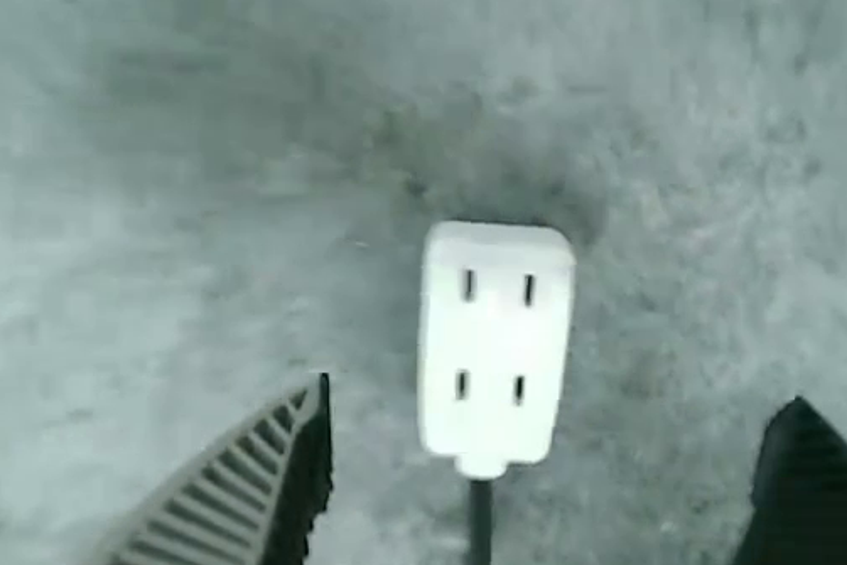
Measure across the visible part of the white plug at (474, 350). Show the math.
Actual size ≈ 3.2 cm
Endpoints: (420, 347), (565, 355)
Apparent size = sqrt((565 - 420)^2 + (355 - 347)^2) = 145 px
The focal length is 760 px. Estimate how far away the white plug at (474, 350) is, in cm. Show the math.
Depth = focal length * actual size / apparent size = 760 * 3.2 / 145 = 16.8 cm
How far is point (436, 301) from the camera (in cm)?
16.6
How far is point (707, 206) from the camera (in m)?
0.170
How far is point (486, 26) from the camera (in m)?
0.167
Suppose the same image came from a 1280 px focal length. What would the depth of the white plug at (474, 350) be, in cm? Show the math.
Depth = focal length * actual size / apparent size = 1280 * 3.2 / 145 = 28.2 cm
